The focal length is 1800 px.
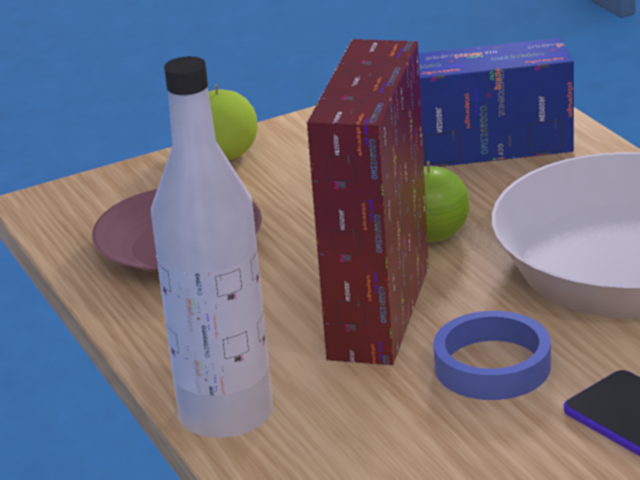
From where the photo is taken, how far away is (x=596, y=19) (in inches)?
156.11

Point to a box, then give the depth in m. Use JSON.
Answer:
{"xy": [496, 102], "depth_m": 1.738}

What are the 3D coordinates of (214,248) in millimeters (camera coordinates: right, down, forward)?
(-77, 6, 1319)

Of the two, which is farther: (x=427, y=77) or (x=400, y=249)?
(x=427, y=77)

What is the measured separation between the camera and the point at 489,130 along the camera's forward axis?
1752mm

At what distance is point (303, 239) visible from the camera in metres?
1.662

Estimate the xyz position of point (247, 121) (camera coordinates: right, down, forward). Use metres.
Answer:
(-0.072, -0.117, 1.780)

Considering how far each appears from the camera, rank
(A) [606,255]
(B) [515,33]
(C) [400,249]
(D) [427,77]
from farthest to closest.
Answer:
(B) [515,33], (D) [427,77], (A) [606,255], (C) [400,249]

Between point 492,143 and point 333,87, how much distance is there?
1.218 ft

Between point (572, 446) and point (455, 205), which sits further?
point (455, 205)

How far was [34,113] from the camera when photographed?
147.62 inches

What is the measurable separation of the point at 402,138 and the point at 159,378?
0.920 ft

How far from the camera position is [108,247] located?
5.380 ft

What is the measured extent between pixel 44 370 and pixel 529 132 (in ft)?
4.445

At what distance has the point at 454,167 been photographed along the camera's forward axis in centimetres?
176.4

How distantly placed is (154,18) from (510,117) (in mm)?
2498

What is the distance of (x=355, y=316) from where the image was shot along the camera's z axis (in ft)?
4.776

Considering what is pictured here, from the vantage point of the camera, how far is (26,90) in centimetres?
385.2
